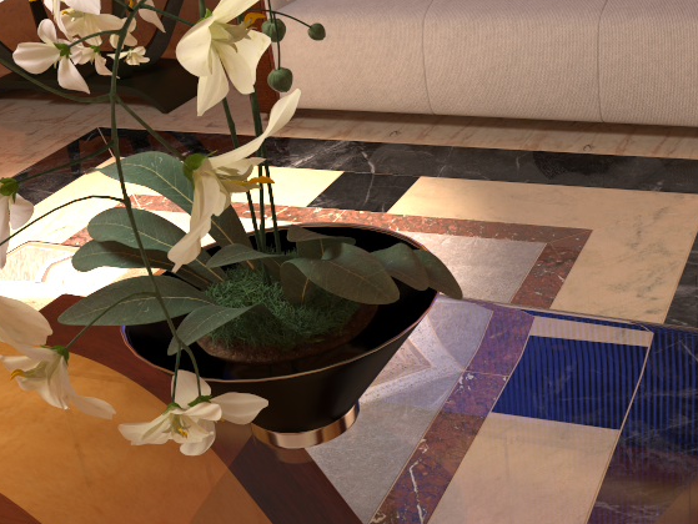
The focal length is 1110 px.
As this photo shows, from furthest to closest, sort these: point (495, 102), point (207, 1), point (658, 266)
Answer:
1. point (207, 1)
2. point (495, 102)
3. point (658, 266)

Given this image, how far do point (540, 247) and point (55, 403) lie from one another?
1.89 metres

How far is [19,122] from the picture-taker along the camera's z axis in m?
3.96

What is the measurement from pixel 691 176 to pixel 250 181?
2222mm

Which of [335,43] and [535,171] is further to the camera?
[335,43]

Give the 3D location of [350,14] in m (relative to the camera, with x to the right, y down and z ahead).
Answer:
(0.00, -0.75, 3.33)

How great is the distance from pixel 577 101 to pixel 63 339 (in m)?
1.99

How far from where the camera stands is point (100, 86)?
12.9 ft

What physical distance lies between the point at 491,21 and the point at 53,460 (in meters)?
2.22

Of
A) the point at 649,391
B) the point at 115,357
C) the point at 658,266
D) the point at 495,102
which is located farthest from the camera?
the point at 495,102

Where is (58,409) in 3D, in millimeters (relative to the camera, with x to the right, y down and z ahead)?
(-336, 171, 1335)

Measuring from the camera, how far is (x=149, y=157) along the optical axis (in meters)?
1.23

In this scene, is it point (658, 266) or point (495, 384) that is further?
point (658, 266)

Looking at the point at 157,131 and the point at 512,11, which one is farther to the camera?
the point at 157,131

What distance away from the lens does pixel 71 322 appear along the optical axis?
3.47 feet

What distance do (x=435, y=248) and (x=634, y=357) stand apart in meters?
1.43

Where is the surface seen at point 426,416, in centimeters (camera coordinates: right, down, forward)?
(9, 17, 122)

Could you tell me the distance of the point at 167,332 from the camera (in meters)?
1.22

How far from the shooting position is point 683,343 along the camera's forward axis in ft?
4.17

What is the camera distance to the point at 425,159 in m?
3.20

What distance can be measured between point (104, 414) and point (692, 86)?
246 cm

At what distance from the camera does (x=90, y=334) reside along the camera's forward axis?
4.87 ft

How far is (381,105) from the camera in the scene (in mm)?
3403
